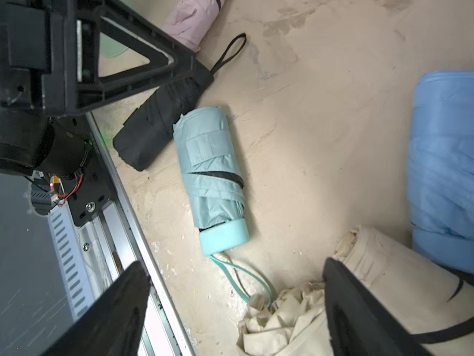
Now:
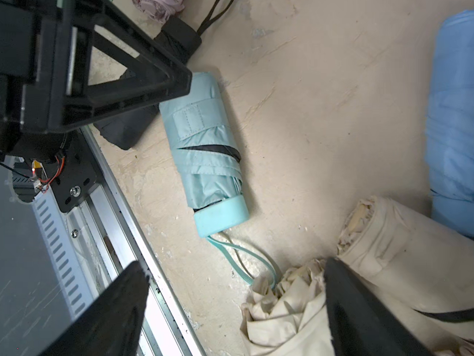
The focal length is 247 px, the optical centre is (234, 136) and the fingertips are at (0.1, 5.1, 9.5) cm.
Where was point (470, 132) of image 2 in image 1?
[442, 173]
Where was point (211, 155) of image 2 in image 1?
[218, 181]
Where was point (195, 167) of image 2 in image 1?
[203, 190]
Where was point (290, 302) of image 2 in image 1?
[282, 317]
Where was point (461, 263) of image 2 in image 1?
[432, 287]
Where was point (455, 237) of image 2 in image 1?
[428, 265]
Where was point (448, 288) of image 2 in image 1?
[421, 310]
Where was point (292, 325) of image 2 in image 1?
[284, 338]
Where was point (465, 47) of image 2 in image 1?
[437, 101]
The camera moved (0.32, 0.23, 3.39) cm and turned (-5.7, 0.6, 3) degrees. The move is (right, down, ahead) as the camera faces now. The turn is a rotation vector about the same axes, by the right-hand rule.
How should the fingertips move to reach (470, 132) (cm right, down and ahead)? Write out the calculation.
Same point in image 1: (442, 173)
Lens distortion: small
Without the rotation = (442, 173) rotated by (5.7, -0.6, -3) degrees = (437, 137)
Disparity in x = 437 - 470 = -33 px
Pixels from centre = 437 - 234 = 203 px
Depth = (focal length · move right - pixels from centre · move ahead) / disparity = (247 · 0.32 - 203 · 3.39) / (-33) = (79.04 - 688.17) / (-33) = -609.13 / (-33) = 18.5 cm
Right of the camera = (x - centre x) · depth / focal length = (470 - 234) · 18.5 / 247 = 17.7 cm
Down from the camera = (y - centre y) · depth / focal length = (132 - 136) · 18.5 / 247 = -0.3 cm
Offset = (right, down, depth) - fingertips = (17.7, -0.3, 18.5) - (0.1, 5.1, 9.5) = (17.6, -5.4, 9.0) cm
Between the fingers? no
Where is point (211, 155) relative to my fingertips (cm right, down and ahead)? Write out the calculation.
Same point in image 1: (218, 181)
Lens distortion: small
Without the rotation = (218, 181) rotated by (5.7, -0.6, -3) degrees = (217, 157)
Disparity in x = 217 - 211 = 6 px, too small to triangulate
Estimated depth ≈ 24.1 cm
Right of the camera = (x - centre x) · depth / focal length = (211 - 234) · 24.1 / 247 = -2.2 cm
Down from the camera = (y - centre y) · depth / focal length = (155 - 136) · 24.1 / 247 = 1.9 cm
Offset = (right, down, depth) - fingertips = (-2.2, 1.9, 24.1) - (0.1, 5.1, 9.5) = (-2.3, -3.2, 14.6) cm
Between the fingers? no
